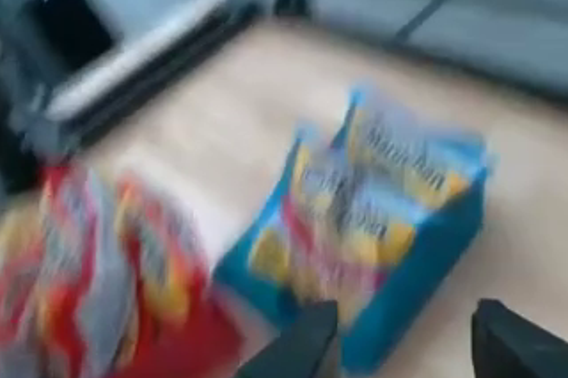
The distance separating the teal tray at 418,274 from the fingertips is 277 mm.
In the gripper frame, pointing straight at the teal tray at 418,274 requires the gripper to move down.
